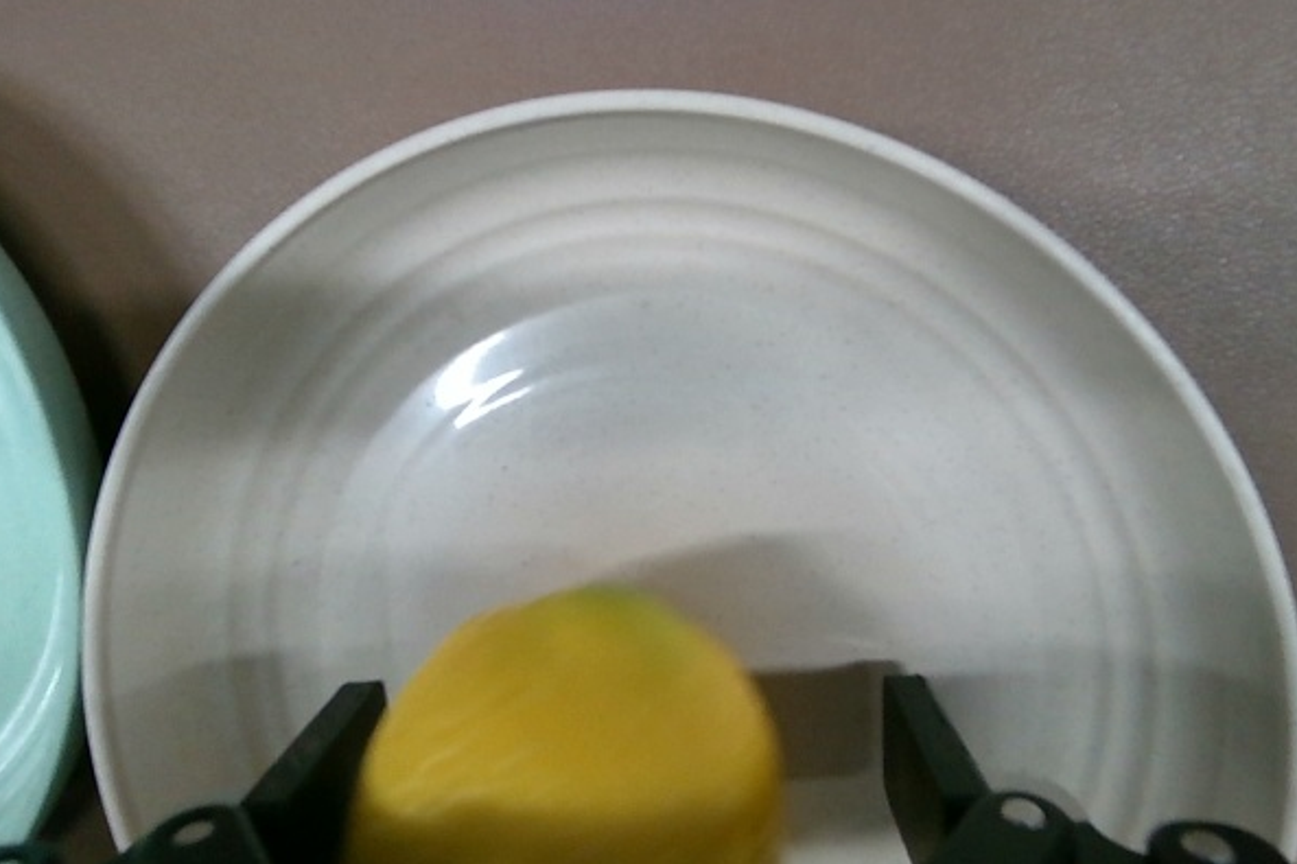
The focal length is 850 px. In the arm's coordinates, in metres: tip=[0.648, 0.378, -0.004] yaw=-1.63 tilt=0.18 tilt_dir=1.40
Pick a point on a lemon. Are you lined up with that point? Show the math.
Lemon: at (569, 753)
Going straight down, the gripper lands at: (638, 689)
Offset right in the picture ≈ 0.002 m
Offset up in the picture ≈ 0.014 m (measured in the arm's xy plane; from this camera angle, the point appears below the landing spot)
Picture right, in the arm's axes = (cos(yaw), sin(yaw)) = (cos(-1.63), sin(-1.63)) = (-0.059, -0.998)
Picture up, in the arm's axes = (-sin(yaw), cos(yaw)) = (0.998, -0.059)
Move = offset right * picture right + offset up * picture up = 0.002 * (-0.059, -0.998) + 0.014 * (0.998, -0.059) = (0.014, -0.003) m
Goal = tip + move = (0.648, 0.378) + (0.014, -0.003) = (0.662, 0.375) m
Distance to move = sqrt(0.014^2 + (-0.003)^2) = 0.014 m
Lined up (within 0.02 m)? 0.014 < 0.02, so yes
